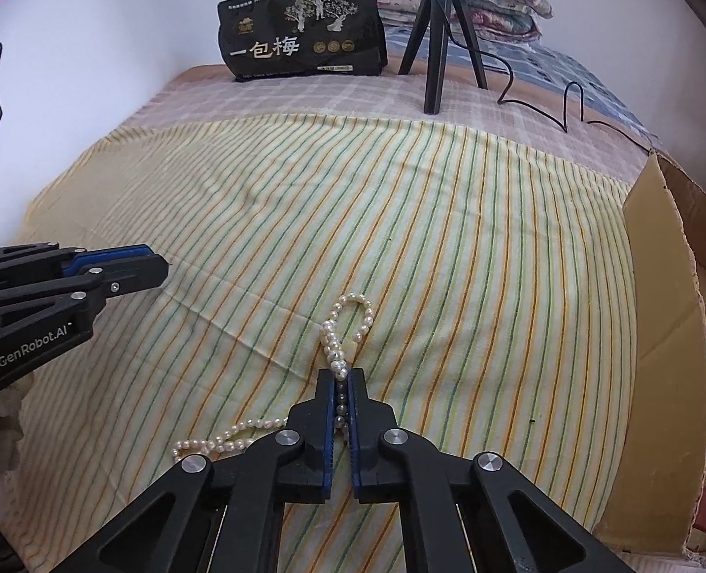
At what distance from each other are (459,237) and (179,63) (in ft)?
2.06

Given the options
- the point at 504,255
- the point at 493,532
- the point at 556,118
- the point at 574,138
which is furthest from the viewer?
the point at 556,118

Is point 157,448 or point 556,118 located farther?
point 556,118

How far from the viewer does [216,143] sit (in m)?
0.24

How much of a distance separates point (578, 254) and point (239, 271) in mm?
198

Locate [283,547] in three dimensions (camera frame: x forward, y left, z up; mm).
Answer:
(82, 25, -99)

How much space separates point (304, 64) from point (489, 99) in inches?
9.42

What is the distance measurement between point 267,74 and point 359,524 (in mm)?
485

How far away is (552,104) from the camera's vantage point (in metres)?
0.29

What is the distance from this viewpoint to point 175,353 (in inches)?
5.11

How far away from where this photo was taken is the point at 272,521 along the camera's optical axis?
4.7 cm

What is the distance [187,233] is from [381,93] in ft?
0.81

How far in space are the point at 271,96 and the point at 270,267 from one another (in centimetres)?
26.1

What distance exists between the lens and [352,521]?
3.47 inches

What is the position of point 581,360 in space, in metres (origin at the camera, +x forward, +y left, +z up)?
(0.114, -0.112, -0.034)

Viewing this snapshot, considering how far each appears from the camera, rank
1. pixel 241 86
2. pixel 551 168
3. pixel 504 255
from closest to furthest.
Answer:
pixel 504 255 < pixel 551 168 < pixel 241 86

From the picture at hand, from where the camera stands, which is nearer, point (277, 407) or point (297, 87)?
point (277, 407)

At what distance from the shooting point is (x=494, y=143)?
8.09 inches

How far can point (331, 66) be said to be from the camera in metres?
0.32

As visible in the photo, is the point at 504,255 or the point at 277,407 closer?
the point at 277,407

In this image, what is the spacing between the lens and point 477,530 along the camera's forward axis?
5.1 centimetres

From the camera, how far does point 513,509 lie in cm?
5.1

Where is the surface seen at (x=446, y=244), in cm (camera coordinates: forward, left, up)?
(15.6, -5.0, 2.3)
